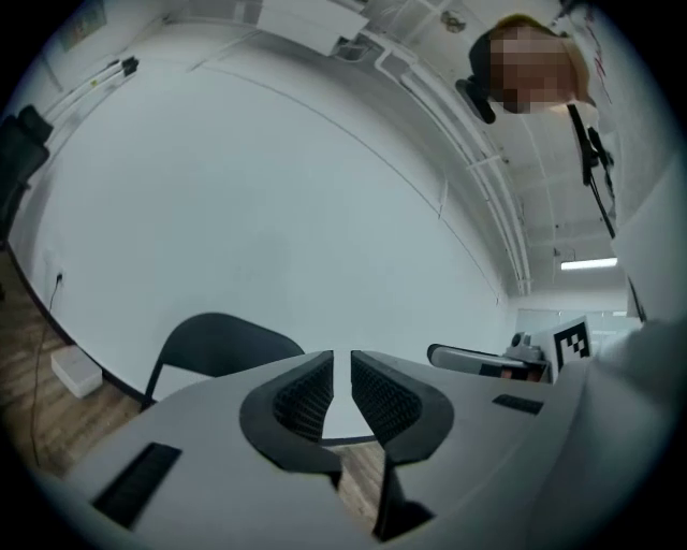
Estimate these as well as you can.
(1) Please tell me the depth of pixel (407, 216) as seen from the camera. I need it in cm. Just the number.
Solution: 117.3
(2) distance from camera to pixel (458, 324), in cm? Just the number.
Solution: 148.6
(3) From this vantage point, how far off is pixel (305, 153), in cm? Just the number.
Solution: 82.3
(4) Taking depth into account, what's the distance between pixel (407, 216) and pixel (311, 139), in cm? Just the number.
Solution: 87.2
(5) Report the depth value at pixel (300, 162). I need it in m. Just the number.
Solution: 0.807
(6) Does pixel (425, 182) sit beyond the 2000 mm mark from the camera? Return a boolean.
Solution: false
